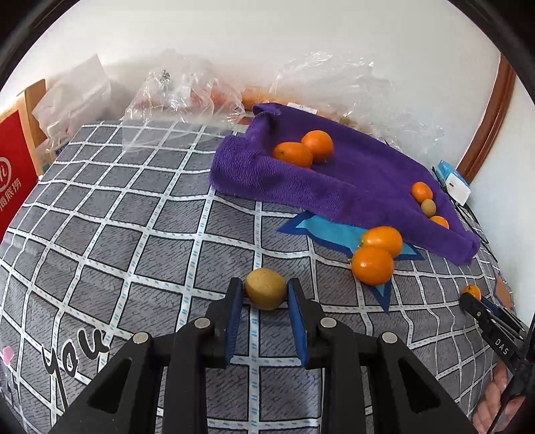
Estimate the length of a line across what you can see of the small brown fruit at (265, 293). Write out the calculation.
Actual size ≈ 2.5 cm
Endpoints: (265, 267), (265, 310)
Size in the image = 310 - 267 = 43 px
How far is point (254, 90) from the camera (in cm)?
33.0
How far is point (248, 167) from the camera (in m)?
0.158
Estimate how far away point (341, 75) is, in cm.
31.0
